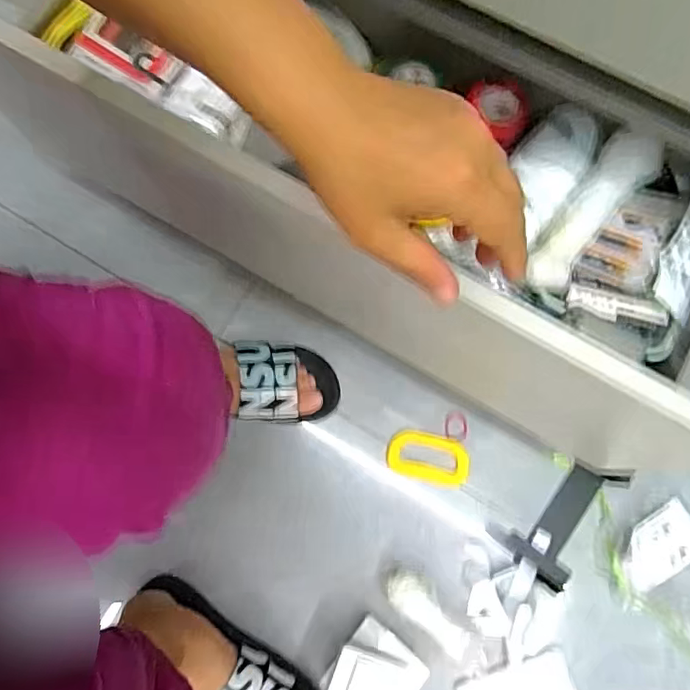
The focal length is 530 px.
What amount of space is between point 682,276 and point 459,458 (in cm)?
33.3

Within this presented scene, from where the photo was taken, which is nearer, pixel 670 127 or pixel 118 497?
pixel 118 497

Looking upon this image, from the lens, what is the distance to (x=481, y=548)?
2.199 ft

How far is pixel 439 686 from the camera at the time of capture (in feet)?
2.120

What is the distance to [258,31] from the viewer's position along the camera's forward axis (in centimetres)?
22.4

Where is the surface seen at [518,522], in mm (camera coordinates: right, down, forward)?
(220, 226, 678)

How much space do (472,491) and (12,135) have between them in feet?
2.875

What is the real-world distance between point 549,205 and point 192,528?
577mm

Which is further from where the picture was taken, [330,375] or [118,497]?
[330,375]

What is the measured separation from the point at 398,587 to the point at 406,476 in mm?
134

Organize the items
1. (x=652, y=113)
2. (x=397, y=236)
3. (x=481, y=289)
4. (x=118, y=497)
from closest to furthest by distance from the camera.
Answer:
(x=397, y=236), (x=118, y=497), (x=481, y=289), (x=652, y=113)

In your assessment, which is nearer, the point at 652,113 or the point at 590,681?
the point at 652,113

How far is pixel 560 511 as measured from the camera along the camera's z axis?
69.2 centimetres

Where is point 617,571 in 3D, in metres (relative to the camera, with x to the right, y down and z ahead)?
(0.328, 0.272, 0.643)

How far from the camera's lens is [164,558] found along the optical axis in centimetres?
67.8

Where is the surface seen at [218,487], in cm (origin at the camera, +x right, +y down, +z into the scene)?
(-16.5, 18.5, 69.1)

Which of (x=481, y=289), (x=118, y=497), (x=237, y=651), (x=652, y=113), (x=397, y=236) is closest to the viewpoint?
(x=397, y=236)

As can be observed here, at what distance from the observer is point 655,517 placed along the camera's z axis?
2.224 feet

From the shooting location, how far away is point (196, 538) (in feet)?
2.229

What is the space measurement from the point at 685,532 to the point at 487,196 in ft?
2.137

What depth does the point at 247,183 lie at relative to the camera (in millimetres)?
410

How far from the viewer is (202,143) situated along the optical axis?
0.409 m

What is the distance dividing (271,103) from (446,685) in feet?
2.235
